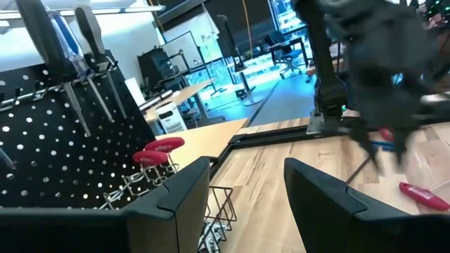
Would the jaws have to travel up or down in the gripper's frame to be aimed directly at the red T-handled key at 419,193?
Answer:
down
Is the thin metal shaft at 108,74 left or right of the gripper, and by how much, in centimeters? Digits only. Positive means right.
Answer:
-21.1
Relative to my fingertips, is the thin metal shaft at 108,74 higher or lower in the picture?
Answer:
higher
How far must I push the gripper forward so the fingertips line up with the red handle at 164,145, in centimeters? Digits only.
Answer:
28.2
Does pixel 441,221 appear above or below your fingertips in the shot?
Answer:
below
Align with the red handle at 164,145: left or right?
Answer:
left
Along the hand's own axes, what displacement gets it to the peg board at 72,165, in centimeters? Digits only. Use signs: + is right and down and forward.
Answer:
[-23.7, +10.8, +19.4]
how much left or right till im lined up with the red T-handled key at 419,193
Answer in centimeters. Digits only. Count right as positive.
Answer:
+32.5
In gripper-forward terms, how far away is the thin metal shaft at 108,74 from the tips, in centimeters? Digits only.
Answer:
29.1
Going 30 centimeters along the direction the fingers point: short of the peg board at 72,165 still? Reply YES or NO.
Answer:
NO
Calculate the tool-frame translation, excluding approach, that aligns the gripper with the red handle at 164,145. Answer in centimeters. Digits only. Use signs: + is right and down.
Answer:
[-12.5, +11.4]
